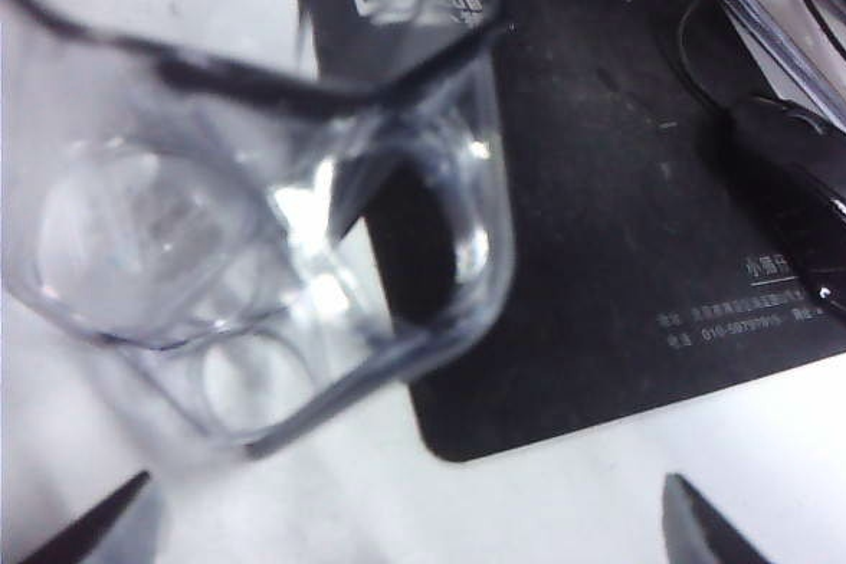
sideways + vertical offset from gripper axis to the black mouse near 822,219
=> 14.8 centimeters right; 4.8 centimeters down
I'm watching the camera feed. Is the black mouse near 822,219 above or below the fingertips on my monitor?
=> above
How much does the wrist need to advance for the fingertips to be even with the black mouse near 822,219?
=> 16.7 centimeters
